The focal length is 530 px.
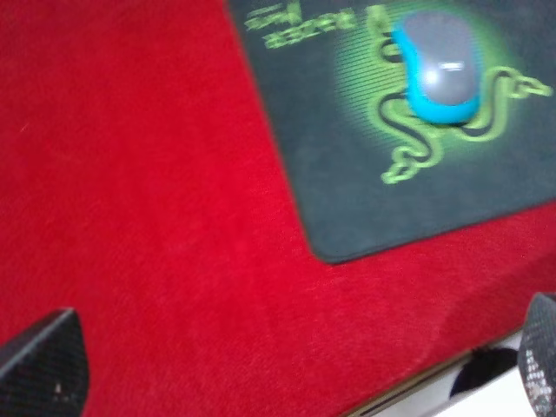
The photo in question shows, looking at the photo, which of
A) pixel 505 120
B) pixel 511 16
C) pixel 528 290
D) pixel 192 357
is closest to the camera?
pixel 192 357

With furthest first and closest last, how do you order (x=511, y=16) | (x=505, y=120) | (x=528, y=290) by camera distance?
(x=511, y=16)
(x=505, y=120)
(x=528, y=290)

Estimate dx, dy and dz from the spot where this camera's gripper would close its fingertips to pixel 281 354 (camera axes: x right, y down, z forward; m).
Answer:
(-0.004, 0.065, 0.229)

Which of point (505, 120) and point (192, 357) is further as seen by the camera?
point (505, 120)

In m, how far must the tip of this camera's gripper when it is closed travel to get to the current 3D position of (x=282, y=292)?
0.242

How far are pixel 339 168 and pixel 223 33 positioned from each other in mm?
145

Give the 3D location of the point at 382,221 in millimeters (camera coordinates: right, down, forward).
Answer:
(72, 7, 380)

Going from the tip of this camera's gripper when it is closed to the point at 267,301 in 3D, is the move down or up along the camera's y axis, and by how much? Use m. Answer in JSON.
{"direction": "down", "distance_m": 0.032}

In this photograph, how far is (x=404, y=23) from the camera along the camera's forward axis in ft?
1.315

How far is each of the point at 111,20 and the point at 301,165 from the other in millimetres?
192

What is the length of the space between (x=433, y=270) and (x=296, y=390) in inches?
4.95

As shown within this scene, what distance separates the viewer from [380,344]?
0.357 meters

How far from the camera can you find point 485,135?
0.402 metres

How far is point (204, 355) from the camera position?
0.350m

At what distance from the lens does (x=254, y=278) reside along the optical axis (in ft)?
1.204

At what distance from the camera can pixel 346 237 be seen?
0.376m

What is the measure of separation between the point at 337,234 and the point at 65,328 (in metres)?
0.286

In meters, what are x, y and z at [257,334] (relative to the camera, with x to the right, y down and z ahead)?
(-0.017, 0.082, 0.356)

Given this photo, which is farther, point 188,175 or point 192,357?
point 188,175

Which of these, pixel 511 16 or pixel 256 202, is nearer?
pixel 256 202

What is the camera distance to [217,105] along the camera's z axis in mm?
404

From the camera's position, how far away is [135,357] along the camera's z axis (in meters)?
0.112

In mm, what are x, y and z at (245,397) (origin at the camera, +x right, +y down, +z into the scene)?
(-24, 120, 344)

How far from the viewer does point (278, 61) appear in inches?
16.31

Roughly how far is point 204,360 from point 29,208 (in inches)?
6.44

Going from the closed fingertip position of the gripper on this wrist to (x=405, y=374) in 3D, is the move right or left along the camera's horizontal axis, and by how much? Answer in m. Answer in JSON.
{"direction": "right", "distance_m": 0.078}

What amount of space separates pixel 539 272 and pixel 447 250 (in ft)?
0.213
